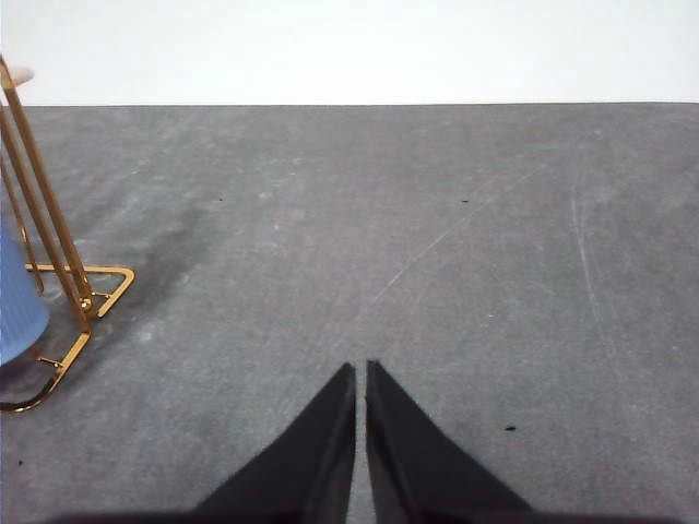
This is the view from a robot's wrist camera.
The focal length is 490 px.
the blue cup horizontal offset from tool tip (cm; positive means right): -17.7
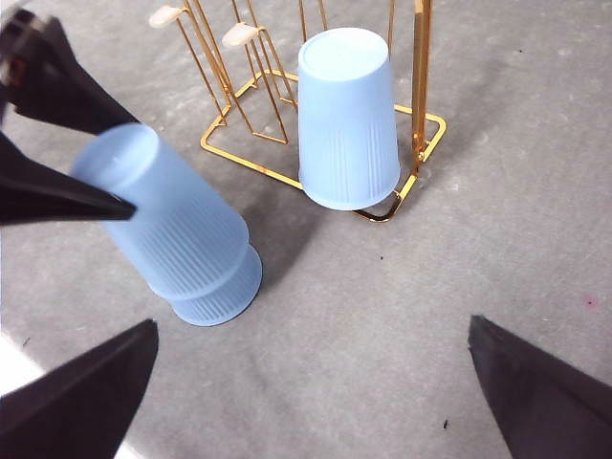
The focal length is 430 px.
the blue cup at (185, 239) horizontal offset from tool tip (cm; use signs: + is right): -8.1
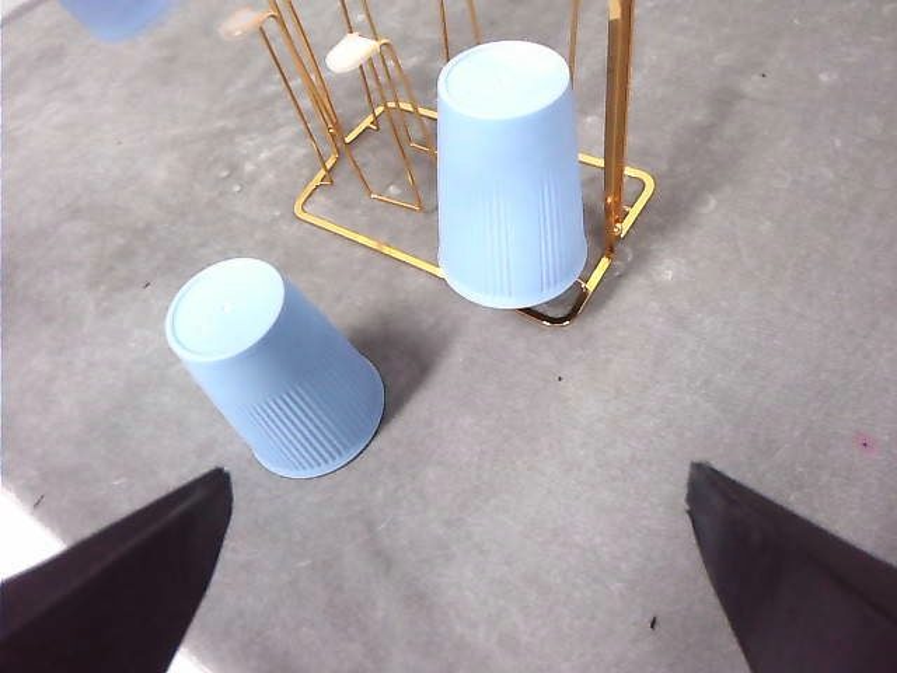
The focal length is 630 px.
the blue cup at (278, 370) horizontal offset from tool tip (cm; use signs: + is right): -8.1
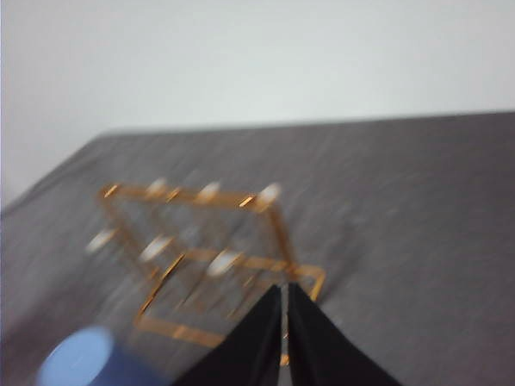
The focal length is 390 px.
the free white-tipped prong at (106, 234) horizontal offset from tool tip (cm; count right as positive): -19.3
